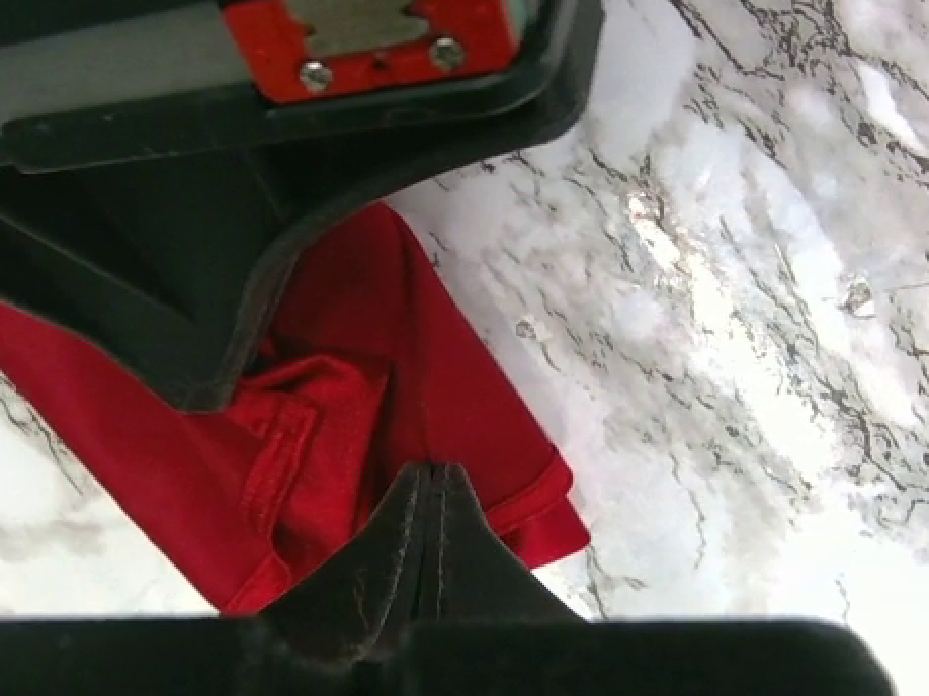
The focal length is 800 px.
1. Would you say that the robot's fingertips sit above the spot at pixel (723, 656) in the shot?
yes
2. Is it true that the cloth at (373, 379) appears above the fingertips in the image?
yes
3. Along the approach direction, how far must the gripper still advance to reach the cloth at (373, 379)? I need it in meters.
~0.024 m
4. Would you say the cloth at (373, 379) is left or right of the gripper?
left
